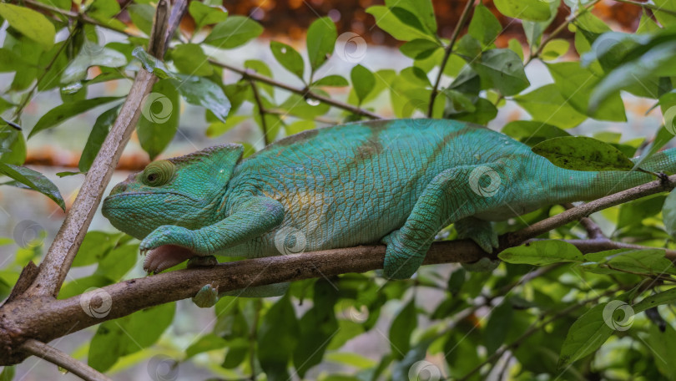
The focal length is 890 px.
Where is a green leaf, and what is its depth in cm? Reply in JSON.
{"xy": [582, 154], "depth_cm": 48.1}
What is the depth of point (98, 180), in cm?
52.1
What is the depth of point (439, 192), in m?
0.58
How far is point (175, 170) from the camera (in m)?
0.58
